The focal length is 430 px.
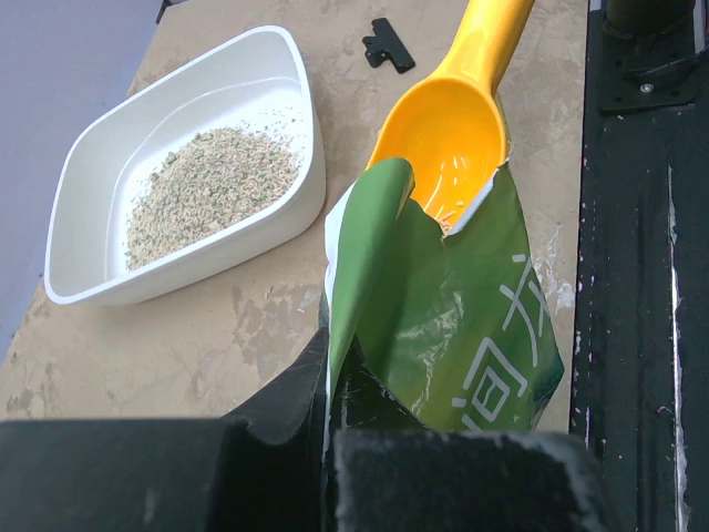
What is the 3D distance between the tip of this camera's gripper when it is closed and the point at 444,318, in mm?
38

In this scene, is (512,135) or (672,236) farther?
(512,135)

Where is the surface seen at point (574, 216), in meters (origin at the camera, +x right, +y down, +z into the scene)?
(0.178, -0.044, 0.358)

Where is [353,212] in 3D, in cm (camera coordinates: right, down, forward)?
(-0.2, -1.6, 12.3)

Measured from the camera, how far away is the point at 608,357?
0.308 meters

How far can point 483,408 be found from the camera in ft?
0.537

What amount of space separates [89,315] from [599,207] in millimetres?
591

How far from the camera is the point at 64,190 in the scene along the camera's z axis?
0.540 meters

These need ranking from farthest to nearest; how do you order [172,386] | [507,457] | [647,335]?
[172,386]
[647,335]
[507,457]

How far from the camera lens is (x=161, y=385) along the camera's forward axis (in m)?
0.461

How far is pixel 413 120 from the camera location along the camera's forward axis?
0.638ft

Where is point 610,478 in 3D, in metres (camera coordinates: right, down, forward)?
(0.164, 0.137, 0.281)

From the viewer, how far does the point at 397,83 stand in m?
0.492

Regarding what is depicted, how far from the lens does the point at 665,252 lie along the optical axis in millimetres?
315

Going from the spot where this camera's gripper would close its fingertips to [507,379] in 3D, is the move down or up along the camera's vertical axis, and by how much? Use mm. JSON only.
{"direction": "down", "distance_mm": 19}

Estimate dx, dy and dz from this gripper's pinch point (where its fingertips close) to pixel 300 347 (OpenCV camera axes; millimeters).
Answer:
(-50, 50, 264)

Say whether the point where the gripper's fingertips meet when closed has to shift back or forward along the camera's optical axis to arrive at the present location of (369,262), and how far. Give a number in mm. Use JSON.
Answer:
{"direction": "back", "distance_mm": 32}

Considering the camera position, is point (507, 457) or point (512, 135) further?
point (512, 135)

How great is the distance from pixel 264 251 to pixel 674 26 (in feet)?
1.393

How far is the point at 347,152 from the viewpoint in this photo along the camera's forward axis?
0.482 m

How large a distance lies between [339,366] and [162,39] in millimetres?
852

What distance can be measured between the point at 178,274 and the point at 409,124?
33.7cm

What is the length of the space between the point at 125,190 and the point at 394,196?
599mm

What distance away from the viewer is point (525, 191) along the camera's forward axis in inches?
15.08

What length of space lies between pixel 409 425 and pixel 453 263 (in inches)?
3.63

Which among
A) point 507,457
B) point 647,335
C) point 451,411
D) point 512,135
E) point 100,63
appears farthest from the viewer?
point 100,63

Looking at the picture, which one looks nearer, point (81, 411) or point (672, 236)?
point (672, 236)
